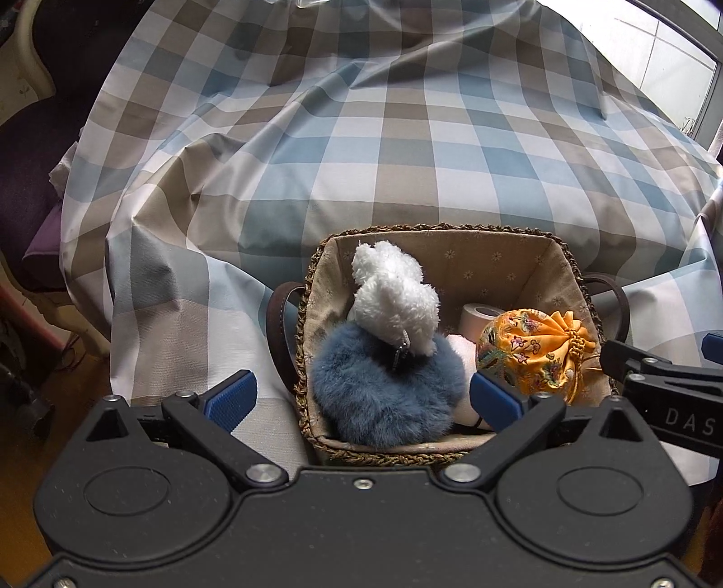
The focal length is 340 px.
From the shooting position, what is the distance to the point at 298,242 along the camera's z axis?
0.302 m

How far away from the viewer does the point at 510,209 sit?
308mm

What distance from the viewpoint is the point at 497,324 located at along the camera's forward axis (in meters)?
0.229

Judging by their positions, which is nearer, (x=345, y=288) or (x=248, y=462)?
(x=248, y=462)

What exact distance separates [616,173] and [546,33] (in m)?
0.391

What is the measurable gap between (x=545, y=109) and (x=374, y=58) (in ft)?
1.088

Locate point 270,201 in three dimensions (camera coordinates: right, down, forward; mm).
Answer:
(-93, -93, 318)

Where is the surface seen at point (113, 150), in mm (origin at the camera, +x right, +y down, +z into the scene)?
(-376, -216, 366)

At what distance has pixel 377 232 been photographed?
283 mm

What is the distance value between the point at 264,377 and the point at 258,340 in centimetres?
2.9

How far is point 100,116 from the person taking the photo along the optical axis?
0.337 metres

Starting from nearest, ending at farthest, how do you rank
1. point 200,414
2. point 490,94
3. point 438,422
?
1. point 200,414
2. point 438,422
3. point 490,94

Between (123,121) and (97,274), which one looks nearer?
(97,274)

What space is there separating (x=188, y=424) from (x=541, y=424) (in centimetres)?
8.9

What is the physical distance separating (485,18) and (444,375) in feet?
2.214

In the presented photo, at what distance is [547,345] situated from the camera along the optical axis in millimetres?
204

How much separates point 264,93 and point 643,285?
629mm

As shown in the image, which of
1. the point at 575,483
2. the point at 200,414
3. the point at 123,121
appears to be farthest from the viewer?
the point at 123,121

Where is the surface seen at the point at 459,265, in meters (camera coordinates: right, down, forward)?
(0.088, -0.027, 0.303)

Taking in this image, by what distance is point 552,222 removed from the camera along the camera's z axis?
0.994 ft

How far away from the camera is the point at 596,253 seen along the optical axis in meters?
0.303

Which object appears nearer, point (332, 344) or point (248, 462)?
point (248, 462)

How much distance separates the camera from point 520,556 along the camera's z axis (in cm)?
3.5
